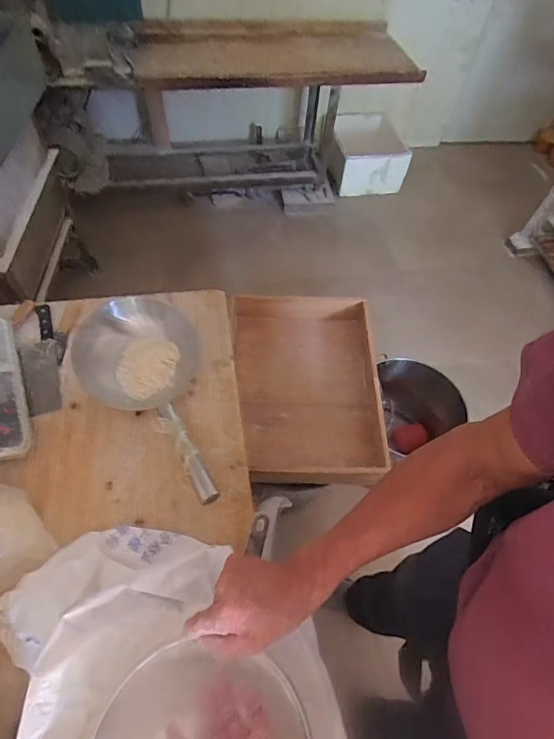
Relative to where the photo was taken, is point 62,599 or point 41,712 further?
point 62,599

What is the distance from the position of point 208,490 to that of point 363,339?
724mm

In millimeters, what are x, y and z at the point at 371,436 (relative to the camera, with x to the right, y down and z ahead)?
(247, 174, 1094)

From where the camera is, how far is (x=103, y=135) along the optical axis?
2.142 meters

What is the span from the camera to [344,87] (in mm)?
1836

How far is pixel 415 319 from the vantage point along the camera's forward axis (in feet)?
6.676

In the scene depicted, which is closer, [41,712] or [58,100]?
[41,712]

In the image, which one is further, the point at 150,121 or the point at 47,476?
the point at 150,121

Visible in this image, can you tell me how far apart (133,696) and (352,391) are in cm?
83.7

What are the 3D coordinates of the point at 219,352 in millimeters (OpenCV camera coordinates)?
(-130, -39, 938)

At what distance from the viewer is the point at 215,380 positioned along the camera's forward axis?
87.5cm

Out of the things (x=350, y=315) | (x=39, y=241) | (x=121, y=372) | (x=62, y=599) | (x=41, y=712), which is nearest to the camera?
(x=41, y=712)

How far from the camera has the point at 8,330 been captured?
2.833 ft

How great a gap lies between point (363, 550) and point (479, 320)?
186.1 cm

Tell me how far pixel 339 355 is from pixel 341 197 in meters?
1.480

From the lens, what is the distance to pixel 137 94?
1767 millimetres

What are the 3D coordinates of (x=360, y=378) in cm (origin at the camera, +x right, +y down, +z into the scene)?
(23.4, 2.6, 118.0)

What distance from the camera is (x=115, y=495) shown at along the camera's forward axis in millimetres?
749

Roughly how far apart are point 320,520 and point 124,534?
0.823 meters

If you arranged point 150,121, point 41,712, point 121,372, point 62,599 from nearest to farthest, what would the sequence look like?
1. point 41,712
2. point 62,599
3. point 121,372
4. point 150,121

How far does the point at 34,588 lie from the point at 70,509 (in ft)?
0.462

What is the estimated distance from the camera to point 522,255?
2225mm

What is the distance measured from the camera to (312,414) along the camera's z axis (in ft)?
3.712
